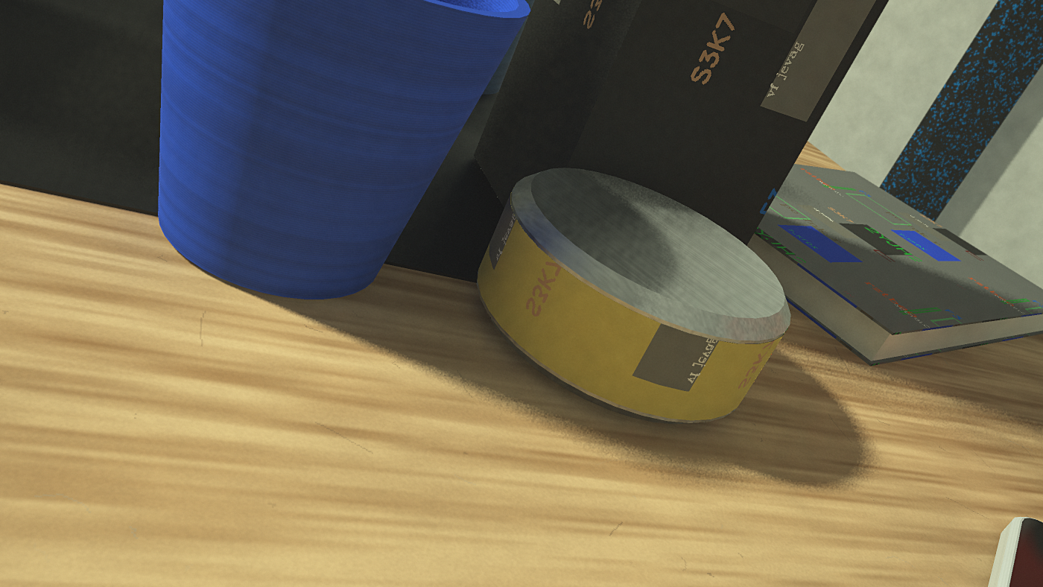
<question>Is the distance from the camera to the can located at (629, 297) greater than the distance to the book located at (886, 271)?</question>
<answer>no</answer>
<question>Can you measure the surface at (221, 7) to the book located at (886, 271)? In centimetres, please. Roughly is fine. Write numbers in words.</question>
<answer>thirty-one centimetres</answer>
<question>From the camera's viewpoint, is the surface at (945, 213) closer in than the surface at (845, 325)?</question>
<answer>no</answer>
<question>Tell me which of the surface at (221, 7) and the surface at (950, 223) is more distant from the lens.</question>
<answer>the surface at (950, 223)</answer>
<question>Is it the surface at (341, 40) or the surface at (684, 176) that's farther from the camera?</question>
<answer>the surface at (684, 176)</answer>
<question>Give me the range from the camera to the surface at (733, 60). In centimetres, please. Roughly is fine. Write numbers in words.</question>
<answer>twenty-seven centimetres</answer>
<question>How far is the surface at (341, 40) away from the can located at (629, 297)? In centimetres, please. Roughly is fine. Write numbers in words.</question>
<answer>nine centimetres</answer>
